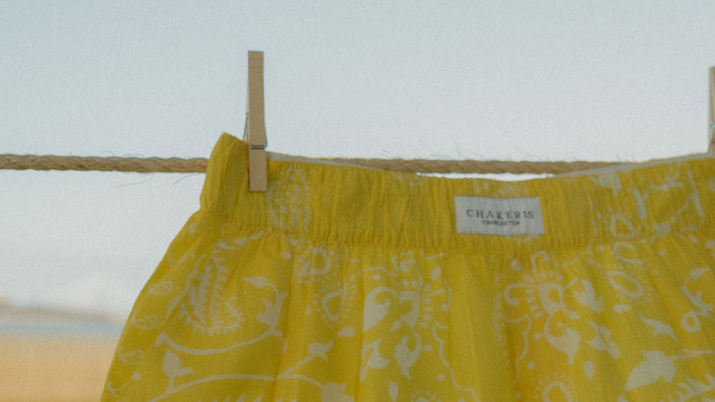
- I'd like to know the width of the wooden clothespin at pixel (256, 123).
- 1cm
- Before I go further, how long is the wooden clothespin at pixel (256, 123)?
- 7cm
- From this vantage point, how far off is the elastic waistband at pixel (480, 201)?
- 54cm
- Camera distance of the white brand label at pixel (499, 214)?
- 54cm
